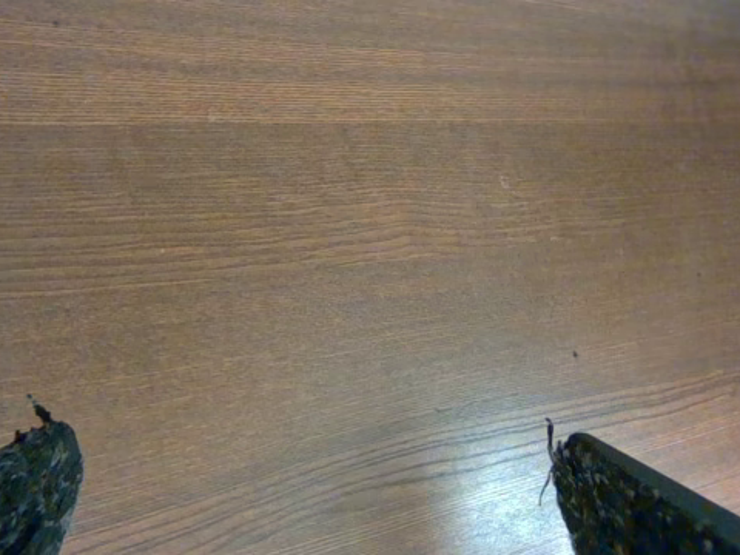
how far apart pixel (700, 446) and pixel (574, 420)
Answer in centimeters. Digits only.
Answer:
15.5
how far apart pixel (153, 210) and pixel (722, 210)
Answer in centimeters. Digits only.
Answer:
55.2
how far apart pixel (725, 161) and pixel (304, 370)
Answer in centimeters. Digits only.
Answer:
50.6
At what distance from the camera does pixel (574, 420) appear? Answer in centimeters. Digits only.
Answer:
42.8
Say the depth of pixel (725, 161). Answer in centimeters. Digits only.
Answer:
55.4
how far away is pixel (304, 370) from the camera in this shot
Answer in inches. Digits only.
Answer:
13.2
